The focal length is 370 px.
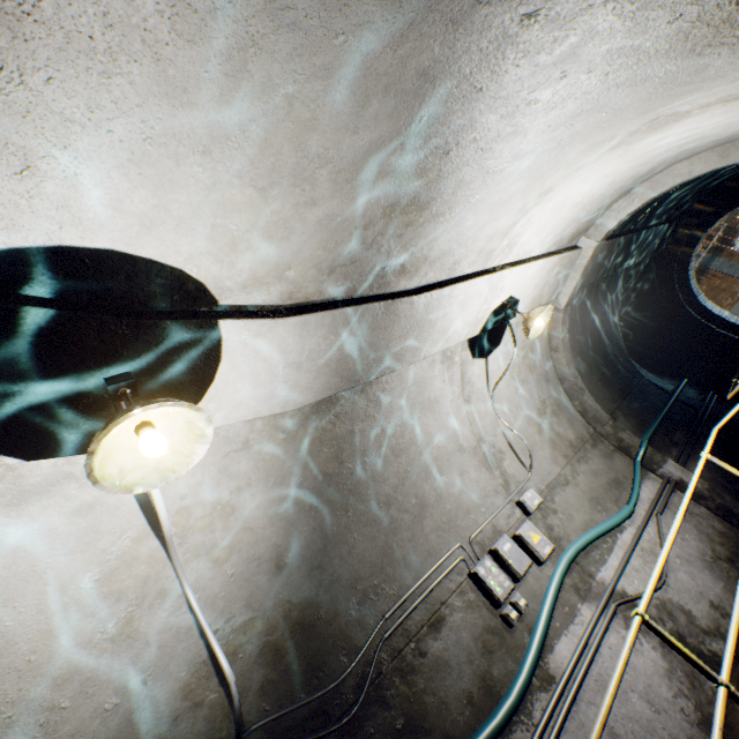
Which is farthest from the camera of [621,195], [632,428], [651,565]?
[632,428]

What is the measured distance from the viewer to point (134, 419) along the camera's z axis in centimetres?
157

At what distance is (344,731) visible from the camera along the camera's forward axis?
106 inches

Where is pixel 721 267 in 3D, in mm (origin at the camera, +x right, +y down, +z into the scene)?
(18868, -5484, 19828)

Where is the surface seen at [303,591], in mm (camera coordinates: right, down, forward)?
(-549, 1836, 3053)

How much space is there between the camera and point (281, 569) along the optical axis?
2.98 metres

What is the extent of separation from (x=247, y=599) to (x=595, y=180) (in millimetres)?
4802

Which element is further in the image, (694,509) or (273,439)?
(694,509)

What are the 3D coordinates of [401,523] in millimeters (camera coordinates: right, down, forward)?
(331, 1609, 3857)

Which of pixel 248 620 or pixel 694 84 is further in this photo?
pixel 248 620

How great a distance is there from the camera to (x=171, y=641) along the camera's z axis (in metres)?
2.36

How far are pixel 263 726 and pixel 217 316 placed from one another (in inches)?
107

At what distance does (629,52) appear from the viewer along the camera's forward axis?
1436 mm

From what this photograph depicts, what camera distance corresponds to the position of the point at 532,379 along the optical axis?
19.4ft

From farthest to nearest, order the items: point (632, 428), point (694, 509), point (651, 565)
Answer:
point (632, 428) > point (694, 509) > point (651, 565)

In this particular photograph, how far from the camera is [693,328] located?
10.2 m

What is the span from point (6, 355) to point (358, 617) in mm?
3153

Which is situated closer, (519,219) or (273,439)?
(273,439)

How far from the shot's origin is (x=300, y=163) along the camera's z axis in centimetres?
155

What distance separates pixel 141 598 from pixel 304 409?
1.61 m

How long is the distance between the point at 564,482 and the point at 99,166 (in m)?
5.84

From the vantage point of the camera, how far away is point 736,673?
3.58 meters

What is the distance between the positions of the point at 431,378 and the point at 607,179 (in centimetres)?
272
